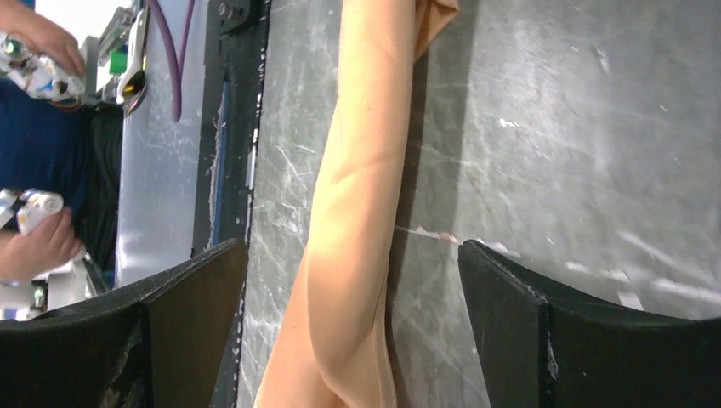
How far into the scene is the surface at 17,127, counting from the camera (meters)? Relative to the camera, the surface at 17,127 sits at a depth of 0.804 m.
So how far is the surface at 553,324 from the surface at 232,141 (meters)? The 3D distance between the surface at 553,324 and the surface at 232,141 comes to 0.304 m.
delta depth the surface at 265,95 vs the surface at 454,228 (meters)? Relative to the camera, the surface at 265,95 is deeper than the surface at 454,228 by 0.128 m.
